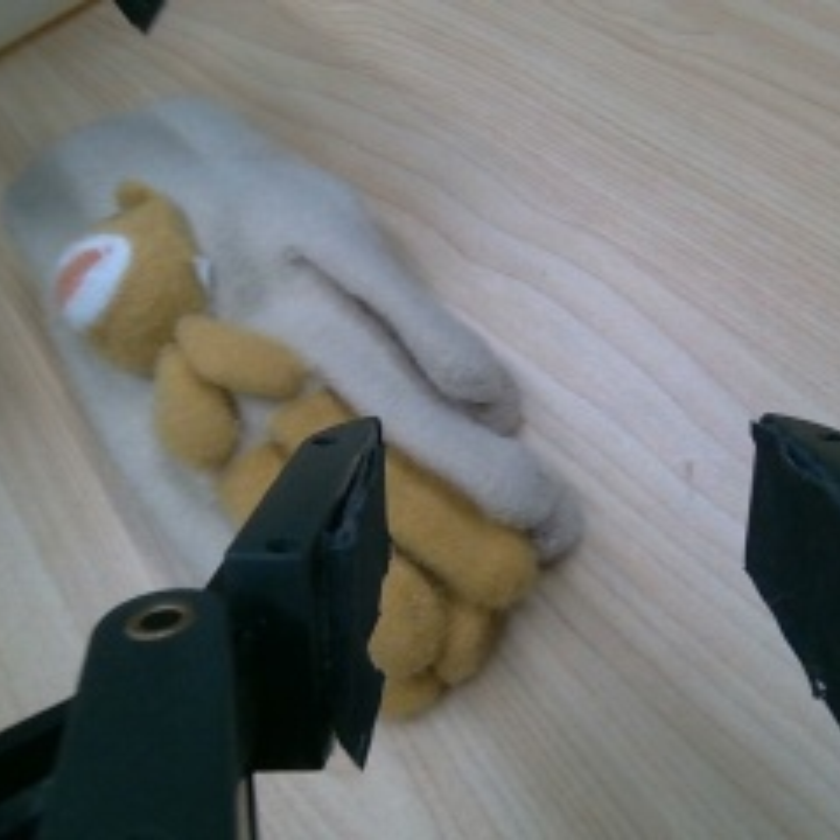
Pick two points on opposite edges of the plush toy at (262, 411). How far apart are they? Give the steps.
Actual size ≈ 8.6 cm
Edges: (151, 510), (410, 280)
Size in the image = sqrt((410 - 151)^2 + (510 - 280)^2) = 346 px
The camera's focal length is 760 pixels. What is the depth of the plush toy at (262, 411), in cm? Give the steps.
Distance = focal length * actual size / size in the image = 760 * 8.6 / 346 = 18.9 cm
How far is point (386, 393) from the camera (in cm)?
17.1
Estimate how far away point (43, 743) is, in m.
0.062
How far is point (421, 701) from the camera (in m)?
0.162
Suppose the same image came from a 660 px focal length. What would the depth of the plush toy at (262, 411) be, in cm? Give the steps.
Distance = focal length * actual size / size in the image = 660 * 8.6 / 346 = 16.4 cm
